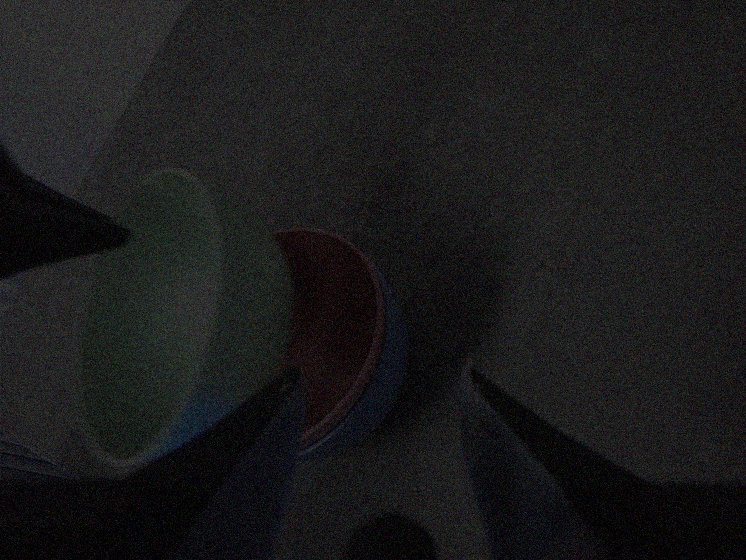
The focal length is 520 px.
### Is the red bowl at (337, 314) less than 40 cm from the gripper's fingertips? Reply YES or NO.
YES.

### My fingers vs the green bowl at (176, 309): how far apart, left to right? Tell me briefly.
It comes to 13.0 cm to the left.

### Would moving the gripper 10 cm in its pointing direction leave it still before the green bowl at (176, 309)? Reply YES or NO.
YES.

